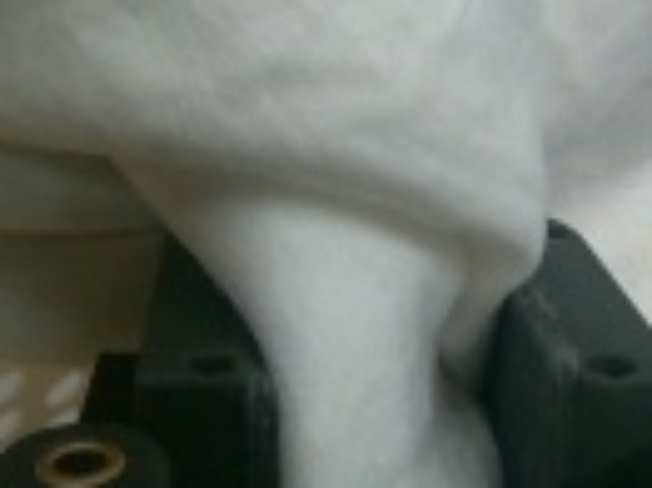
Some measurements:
depth from camera for the cloth at column 365, row 385
approximately 3.2 inches
What is the distance between the camera and the surface at column 161, row 156?
approximately 3.1 inches
Give the 3D distance separating the surface at column 236, row 37 and the cloth at column 365, row 385.
approximately 1.1 inches
So how far away from us is the surface at column 495, row 321 in this picture?
approximately 3.6 inches
How far from the camera would you say the surface at column 276, row 296 is?
approximately 3.1 inches
Measure the surface at column 554, row 361 to the surface at column 276, row 296, straight line.
approximately 0.8 inches
